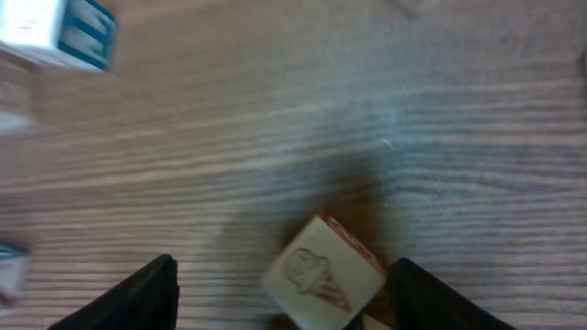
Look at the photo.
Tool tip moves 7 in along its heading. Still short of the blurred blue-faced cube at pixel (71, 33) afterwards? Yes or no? no
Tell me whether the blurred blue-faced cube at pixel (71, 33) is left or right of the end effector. Left, judging by the image.
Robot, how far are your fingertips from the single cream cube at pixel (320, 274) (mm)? Distance is 10 mm.
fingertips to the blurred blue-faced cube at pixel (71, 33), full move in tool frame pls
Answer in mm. Move the gripper 101 mm left, 69 mm up and 75 mm forward.
